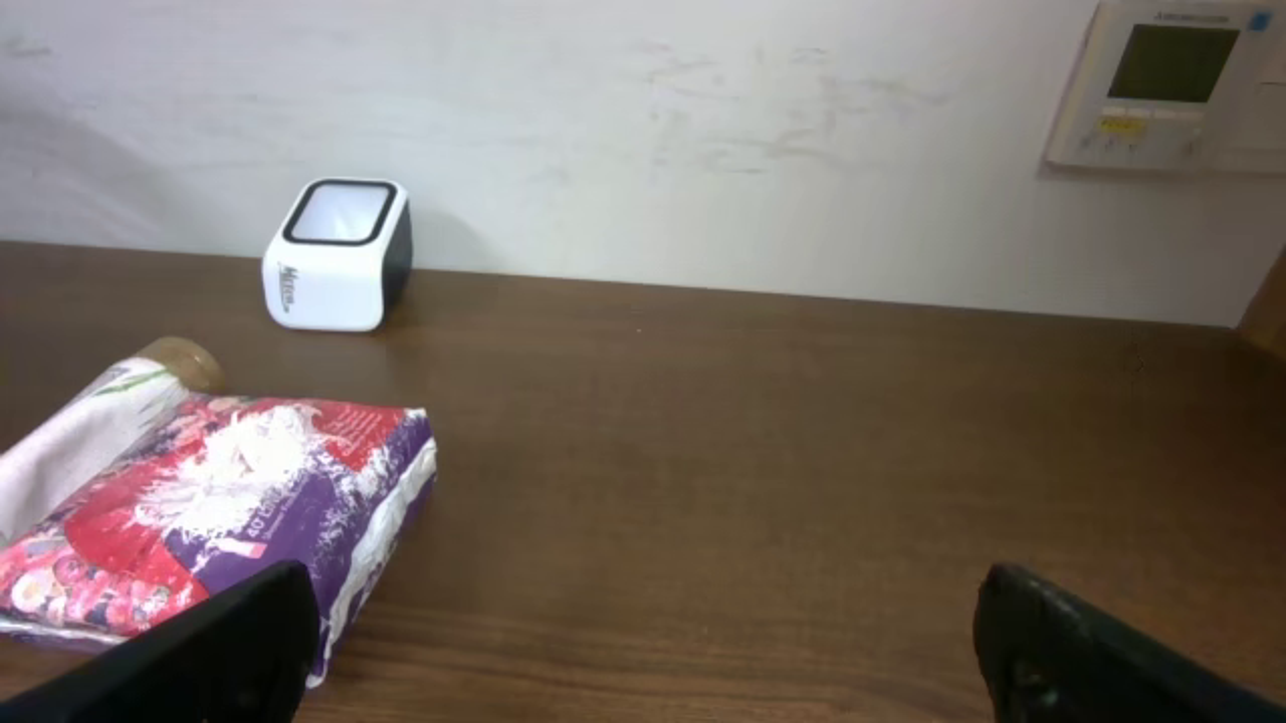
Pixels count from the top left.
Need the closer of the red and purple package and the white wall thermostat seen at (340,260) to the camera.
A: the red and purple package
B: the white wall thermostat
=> A: the red and purple package
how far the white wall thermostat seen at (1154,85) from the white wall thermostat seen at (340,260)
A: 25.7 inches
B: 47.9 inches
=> A: 25.7 inches
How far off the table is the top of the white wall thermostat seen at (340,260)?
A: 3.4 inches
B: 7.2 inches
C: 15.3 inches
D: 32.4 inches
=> A: 3.4 inches
